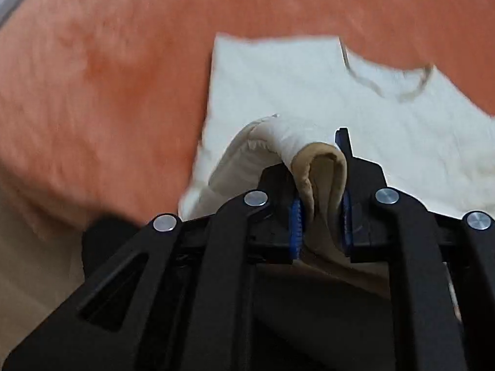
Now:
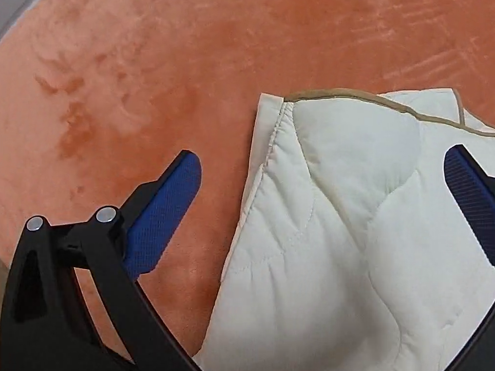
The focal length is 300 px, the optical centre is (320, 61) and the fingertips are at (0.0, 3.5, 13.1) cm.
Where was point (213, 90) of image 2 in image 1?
[183, 38]
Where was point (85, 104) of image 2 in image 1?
[98, 50]
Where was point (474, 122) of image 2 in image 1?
[354, 57]
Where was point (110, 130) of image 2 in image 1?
[117, 63]
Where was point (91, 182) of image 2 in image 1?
[107, 95]
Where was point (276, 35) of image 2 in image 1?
[220, 7]
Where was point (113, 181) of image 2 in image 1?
[123, 93]
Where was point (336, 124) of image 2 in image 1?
[260, 57]
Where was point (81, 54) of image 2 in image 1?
[89, 20]
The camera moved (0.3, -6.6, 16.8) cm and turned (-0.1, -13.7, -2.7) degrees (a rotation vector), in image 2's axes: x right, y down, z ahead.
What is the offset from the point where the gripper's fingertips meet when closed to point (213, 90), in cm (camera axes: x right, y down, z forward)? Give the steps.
In image 1: (183, 38)
Lens distortion: too large to triangulate
Depth ≈ 25.9 cm
Right of the camera ≈ -9.7 cm
Down from the camera ≈ 2.6 cm
From the fingertips = (right, down, depth) - fingertips = (-9.7, 2.6, 25.9) - (0.0, 3.5, 13.1) = (-9.7, -0.9, 12.8) cm
Would closing now pinch that exact spot? no
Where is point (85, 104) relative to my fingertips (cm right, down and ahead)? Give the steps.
In image 1: (98, 50)
Lens distortion: large, but it has little effect on this depth
With the camera's turn undone = (98, 50) rotated by (0.1, 13.7, 2.7) degrees = (194, 43)
Shift in x = 194 - 85 = 109 px
Pixels from centre = 194 - 320 = -126 px
Depth = (focal length × move right - pixels from centre × move ahead) / shift = (300 × 0.3 - (-126) × 16.8) / 109 = (90 - (-2116.8)) / 109 = 2206.8 / 109 = 20.2 cm
Right of the camera ≈ -20.8 cm
Down from the camera ≈ 3.8 cm
From the fingertips = (right, down, depth) - fingertips = (-20.8, 3.8, 20.2) - (0.0, 3.5, 13.1) = (-20.8, 0.3, 7.1) cm
Would closing now pinch that exact spot? no
